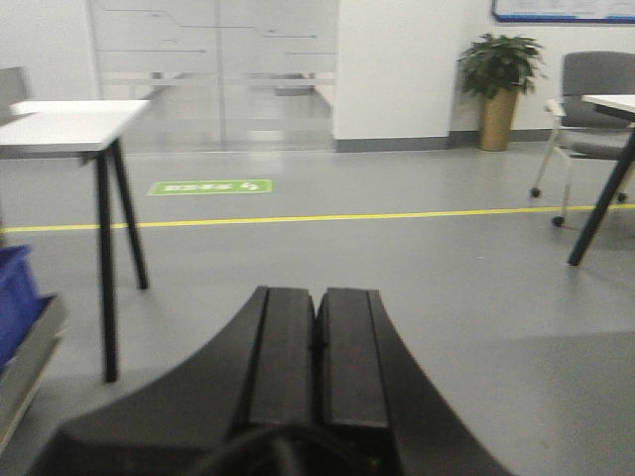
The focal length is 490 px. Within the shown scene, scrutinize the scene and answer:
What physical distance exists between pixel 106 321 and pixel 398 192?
6.586 ft

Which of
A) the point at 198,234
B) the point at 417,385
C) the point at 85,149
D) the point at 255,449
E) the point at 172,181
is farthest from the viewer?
the point at 172,181

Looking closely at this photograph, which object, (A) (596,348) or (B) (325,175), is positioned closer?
(A) (596,348)

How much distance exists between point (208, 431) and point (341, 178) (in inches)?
126.85

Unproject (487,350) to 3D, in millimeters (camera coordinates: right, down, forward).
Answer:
(595, 443, 1624)

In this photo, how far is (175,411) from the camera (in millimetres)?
69

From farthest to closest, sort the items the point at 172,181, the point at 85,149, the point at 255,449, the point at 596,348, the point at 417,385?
the point at 172,181 → the point at 596,348 → the point at 85,149 → the point at 417,385 → the point at 255,449

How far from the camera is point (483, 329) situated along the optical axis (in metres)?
1.72

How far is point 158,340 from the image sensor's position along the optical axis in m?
1.65

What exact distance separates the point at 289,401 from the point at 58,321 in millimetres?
1428

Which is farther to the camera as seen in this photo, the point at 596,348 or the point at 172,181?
the point at 172,181

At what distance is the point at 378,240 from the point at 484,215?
699mm

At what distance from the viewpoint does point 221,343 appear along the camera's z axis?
0.299 ft

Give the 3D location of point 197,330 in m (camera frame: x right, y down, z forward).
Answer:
(-0.376, 0.398, 1.705)

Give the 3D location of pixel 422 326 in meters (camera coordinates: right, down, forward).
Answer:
(0.410, 0.393, 1.745)

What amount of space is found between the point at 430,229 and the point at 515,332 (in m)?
0.89

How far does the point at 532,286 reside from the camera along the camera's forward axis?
1.99 meters

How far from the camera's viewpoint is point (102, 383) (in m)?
1.45

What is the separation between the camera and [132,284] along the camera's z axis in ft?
6.60

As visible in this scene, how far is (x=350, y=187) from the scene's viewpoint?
122.26 inches

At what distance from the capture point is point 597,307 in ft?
6.01

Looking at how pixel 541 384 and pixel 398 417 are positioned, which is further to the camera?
pixel 541 384

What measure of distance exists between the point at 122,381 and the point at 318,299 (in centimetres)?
75.2
